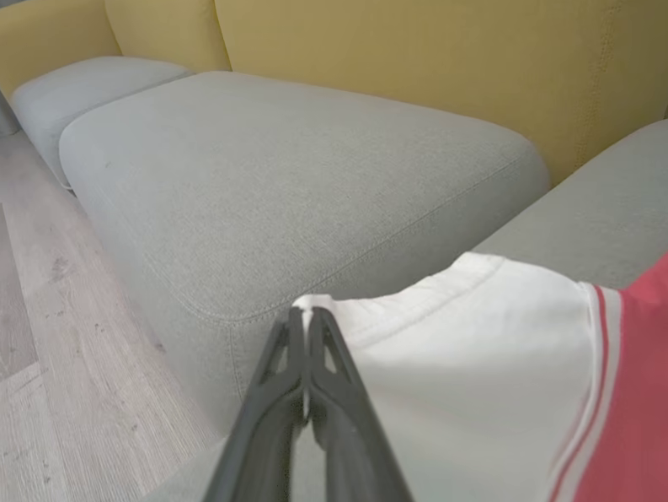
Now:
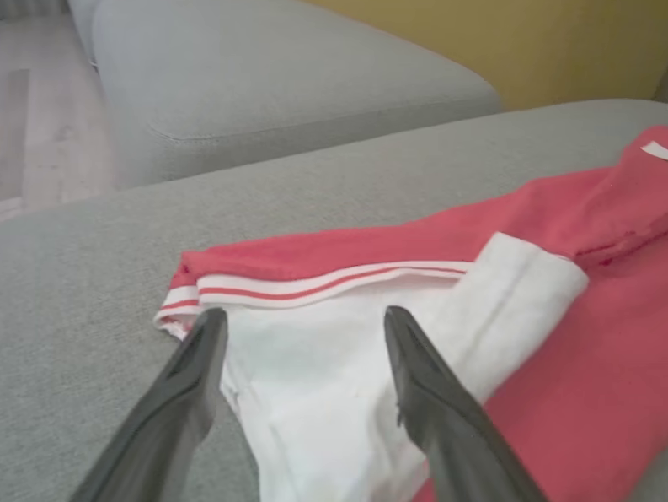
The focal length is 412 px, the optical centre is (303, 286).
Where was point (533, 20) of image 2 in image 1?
[546, 57]
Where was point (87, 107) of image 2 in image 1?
[72, 232]
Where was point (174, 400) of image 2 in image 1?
on the gripper
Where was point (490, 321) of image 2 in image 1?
out of view
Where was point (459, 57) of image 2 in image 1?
[464, 105]
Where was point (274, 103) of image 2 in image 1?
[322, 241]
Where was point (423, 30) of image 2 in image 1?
[413, 84]
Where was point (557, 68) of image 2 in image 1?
[585, 99]
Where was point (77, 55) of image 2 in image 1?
[43, 174]
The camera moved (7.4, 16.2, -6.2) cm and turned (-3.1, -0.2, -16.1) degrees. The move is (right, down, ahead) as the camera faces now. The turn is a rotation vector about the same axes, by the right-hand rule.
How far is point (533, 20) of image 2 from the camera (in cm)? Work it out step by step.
Match in image 1: (546, 57)
Lens distortion: too large to triangulate
Depth by eye: about 61.7 cm
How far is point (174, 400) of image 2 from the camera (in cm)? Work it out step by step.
Match in image 1: it moves with the camera, so can't triangulate
Depth by eye: about 7.4 cm
